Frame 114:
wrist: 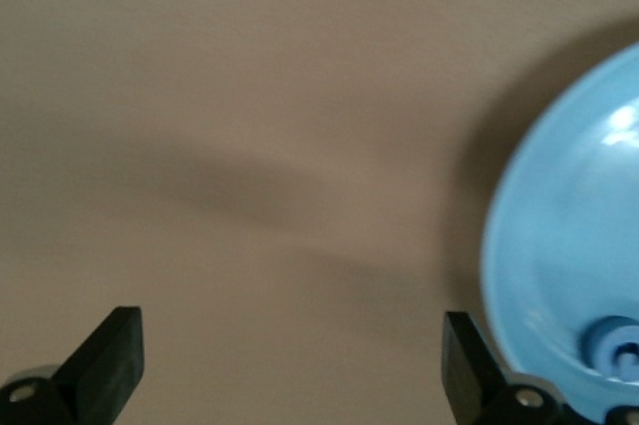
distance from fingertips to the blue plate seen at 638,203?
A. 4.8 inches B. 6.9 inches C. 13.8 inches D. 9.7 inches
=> B
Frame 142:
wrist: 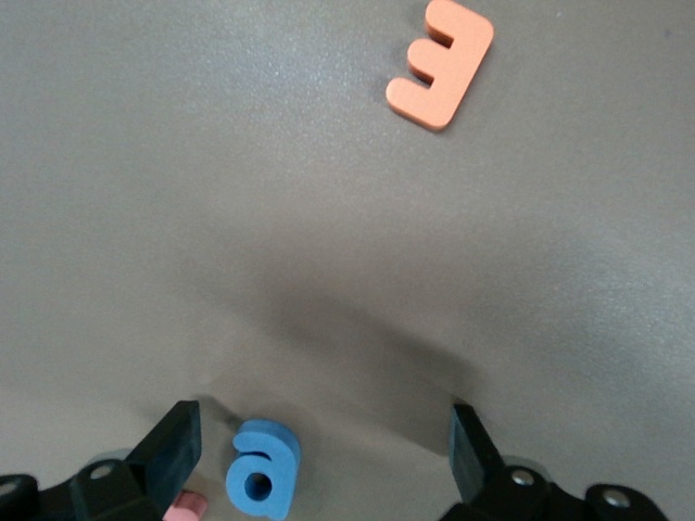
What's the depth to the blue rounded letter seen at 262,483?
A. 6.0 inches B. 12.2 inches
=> A
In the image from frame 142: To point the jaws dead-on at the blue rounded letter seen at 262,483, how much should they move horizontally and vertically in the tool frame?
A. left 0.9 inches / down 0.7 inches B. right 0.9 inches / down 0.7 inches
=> A
